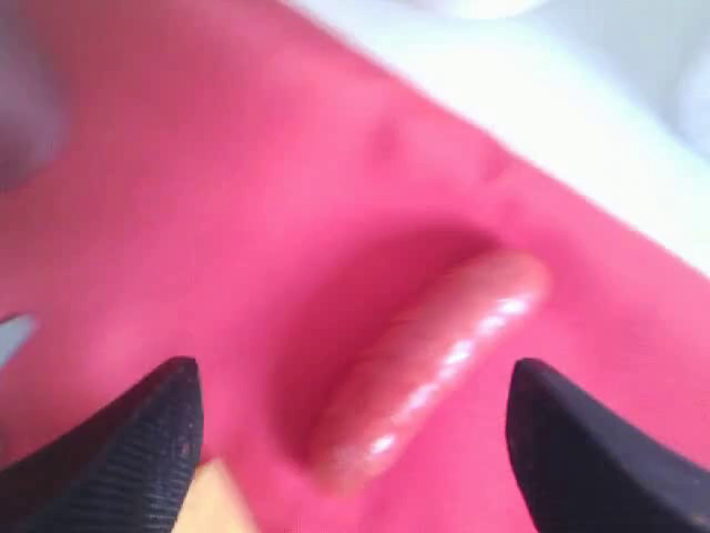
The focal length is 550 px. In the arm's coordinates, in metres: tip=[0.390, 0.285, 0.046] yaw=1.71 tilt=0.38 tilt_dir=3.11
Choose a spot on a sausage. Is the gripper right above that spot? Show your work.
Sausage: pixel (428, 360)
Where the gripper would land: (340, 348)
Offset right in the image: about 0.024 m
Offset up in the image: about 0.002 m
Image right, in the arm's axes = (cos(yaw), sin(yaw)) = (cos(1.71), sin(1.71)) = (-0.139, 0.990)
Image up, in the arm's axes = (-sin(yaw), cos(yaw)) = (-0.990, -0.139)
Move = offset right * image right + offset up * image up = 0.024 * (-0.139, 0.990) + 0.002 * (-0.990, -0.139) = (-0.005, 0.023) m
New position = tip + move = (0.390, 0.285) + (-0.005, 0.023) = (0.385, 0.308) m
Distance to move = sqrt((-0.005)^2 + 0.023^2) = 0.024 m
Lined up (within 0.02 m)? 0.024 >= 0.02, so no
